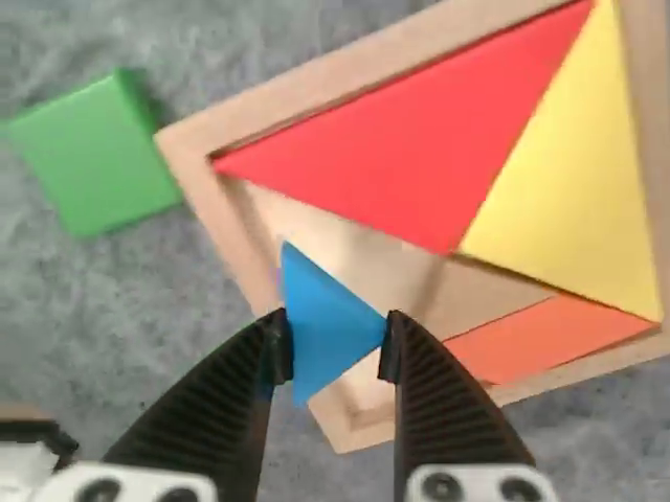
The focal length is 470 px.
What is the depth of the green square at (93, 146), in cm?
11.4
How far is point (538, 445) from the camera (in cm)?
17.7
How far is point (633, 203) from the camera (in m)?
0.125
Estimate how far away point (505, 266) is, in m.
0.133
